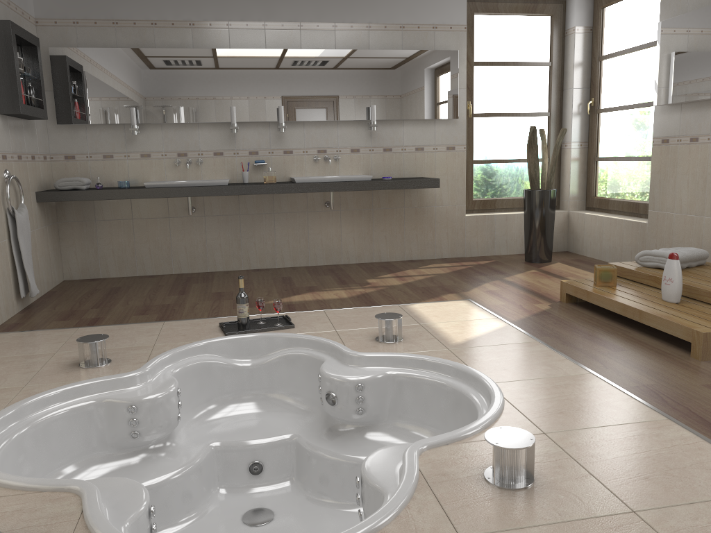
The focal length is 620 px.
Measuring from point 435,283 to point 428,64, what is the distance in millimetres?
2070

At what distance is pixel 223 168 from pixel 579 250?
11.2 feet

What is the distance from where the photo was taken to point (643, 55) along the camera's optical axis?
514 centimetres

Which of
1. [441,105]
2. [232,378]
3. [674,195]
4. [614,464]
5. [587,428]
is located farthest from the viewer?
[441,105]

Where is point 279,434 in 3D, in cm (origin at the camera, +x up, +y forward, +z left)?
(-85, 311, 38)

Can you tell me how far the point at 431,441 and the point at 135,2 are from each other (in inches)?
178

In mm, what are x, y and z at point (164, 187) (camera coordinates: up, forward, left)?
(619, 4839, 1503)

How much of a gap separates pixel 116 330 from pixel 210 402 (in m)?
0.81

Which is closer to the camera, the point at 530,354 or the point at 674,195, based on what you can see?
the point at 530,354

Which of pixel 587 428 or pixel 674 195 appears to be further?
pixel 674 195

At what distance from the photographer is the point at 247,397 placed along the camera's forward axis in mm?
3396

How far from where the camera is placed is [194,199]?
538 cm

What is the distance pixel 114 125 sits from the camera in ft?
16.9

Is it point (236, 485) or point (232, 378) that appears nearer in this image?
point (236, 485)

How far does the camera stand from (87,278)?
5.32 metres

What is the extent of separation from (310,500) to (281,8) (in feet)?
13.3

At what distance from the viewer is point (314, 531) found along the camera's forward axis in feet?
8.88

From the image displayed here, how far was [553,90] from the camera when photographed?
6.01 metres

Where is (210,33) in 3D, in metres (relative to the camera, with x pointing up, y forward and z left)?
(1.96, 5.18, 1.22)

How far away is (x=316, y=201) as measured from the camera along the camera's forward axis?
5587 millimetres

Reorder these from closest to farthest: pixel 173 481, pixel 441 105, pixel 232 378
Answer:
pixel 173 481
pixel 232 378
pixel 441 105

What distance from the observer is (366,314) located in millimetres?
3884

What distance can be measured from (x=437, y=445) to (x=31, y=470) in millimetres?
1652
